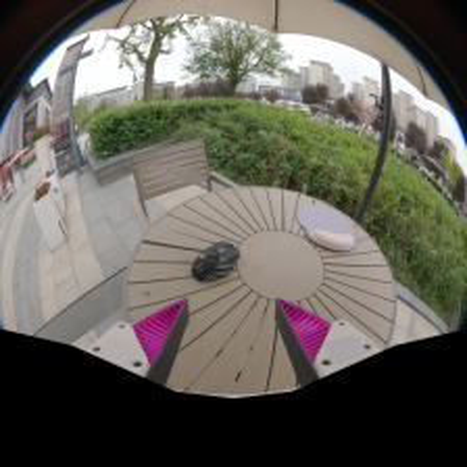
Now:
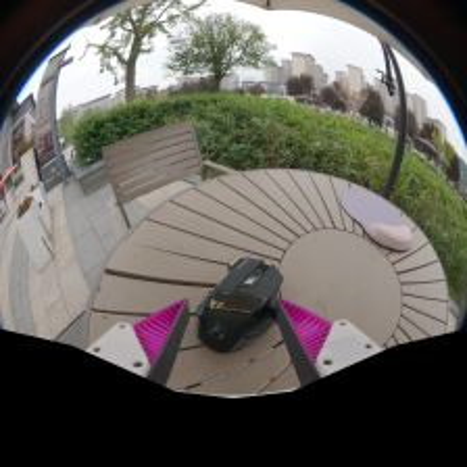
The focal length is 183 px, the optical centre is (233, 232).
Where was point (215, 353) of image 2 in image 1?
[197, 280]
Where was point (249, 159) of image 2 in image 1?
[253, 168]
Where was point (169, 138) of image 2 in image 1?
[184, 151]
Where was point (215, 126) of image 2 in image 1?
[226, 134]
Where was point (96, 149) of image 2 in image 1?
[113, 144]
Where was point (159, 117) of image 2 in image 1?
[174, 119]
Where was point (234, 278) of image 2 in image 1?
[211, 246]
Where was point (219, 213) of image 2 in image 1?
[212, 215]
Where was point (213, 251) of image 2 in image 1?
[205, 235]
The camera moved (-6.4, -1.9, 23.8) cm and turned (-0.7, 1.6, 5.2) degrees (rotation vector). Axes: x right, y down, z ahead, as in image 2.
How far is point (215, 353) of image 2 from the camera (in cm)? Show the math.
Same point in image 1: (197, 280)
Lens distortion: too large to triangulate
Estimated depth: about 16.9 cm
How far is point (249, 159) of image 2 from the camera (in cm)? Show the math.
Same point in image 1: (253, 168)
Lens distortion: too large to triangulate
Estimated depth: about 193.7 cm
